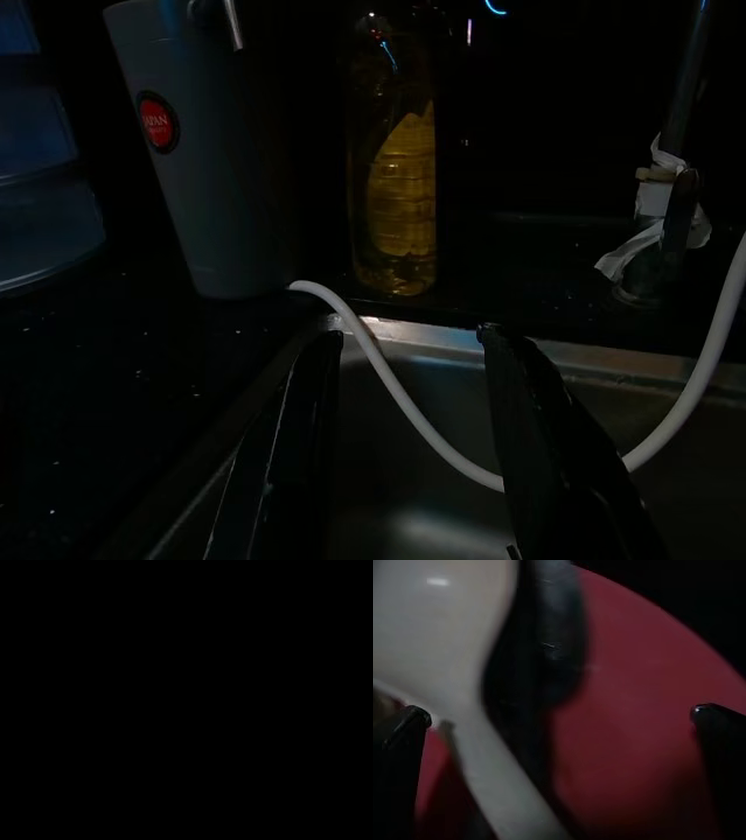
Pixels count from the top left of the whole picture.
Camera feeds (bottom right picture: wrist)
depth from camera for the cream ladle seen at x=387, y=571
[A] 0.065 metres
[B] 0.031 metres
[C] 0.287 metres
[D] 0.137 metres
[D] 0.137 metres
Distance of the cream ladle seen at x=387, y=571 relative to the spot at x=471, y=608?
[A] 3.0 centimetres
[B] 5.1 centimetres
[A] 3.0 centimetres
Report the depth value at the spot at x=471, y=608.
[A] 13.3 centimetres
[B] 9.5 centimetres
[A] 13.3 centimetres
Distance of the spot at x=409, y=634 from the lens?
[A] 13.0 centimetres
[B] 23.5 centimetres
[A] 13.0 centimetres
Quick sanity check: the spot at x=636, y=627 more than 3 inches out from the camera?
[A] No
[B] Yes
[B] Yes
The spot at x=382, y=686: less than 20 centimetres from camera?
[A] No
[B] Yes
[B] Yes
